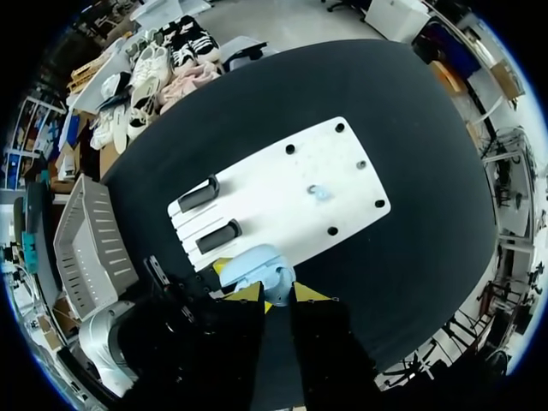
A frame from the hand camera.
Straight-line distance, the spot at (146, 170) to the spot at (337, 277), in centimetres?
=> 35.9
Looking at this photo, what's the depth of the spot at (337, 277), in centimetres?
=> 24.1
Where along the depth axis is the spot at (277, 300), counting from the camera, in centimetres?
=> 11.0
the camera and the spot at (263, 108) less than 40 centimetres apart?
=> Yes.
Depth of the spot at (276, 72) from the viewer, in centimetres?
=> 23.7
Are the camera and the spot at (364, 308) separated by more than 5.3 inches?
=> Yes.
